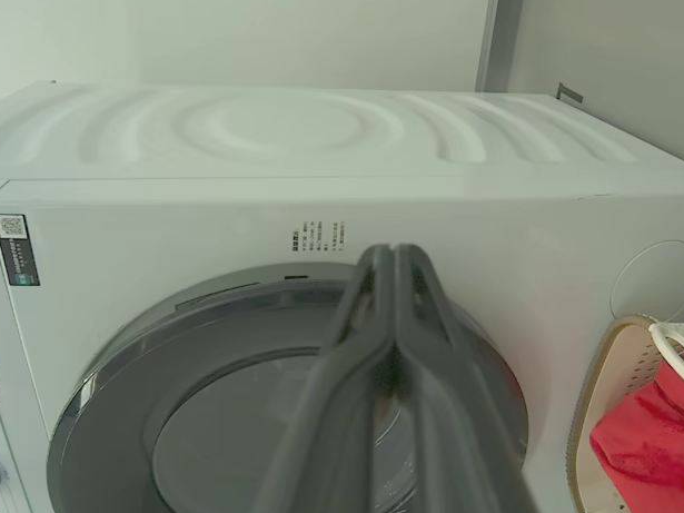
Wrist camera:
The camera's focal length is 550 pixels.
**Question:** Work out how much farther the point at (257, 3) lies from the camera than the point at (125, 354) does.
**Answer:** 512 millimeters

**Question:** what's the real distance the point at (562, 329) to the point at (612, 362)
**Answer:** 66 millimeters

**Question:** More than 280 millimeters between the camera and the point at (191, 207)? Reply YES or NO.
**Answer:** YES

**Question:** Are the camera and the point at (225, 239) separated by more than 300 millimeters? Reply YES or NO.
**Answer:** YES

**Question:** what depth is the point at (562, 329) at
**Answer:** 551 millimeters

**Question:** camera to the point at (612, 362) distance pls
**Answer:** 554 millimeters

**Question:** Range to the point at (656, 266)?
**Answer:** 526 millimeters

